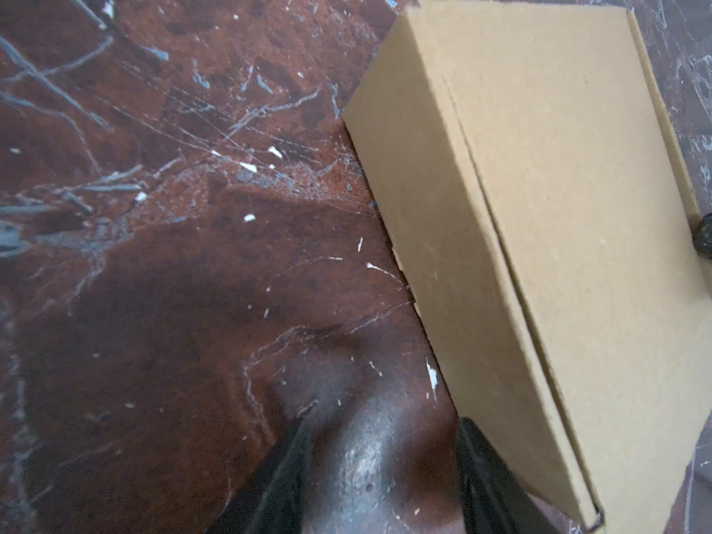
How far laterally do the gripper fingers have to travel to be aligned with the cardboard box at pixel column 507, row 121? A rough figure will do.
Right by 39 millimeters
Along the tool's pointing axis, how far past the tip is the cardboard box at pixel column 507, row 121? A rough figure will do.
41 millimeters
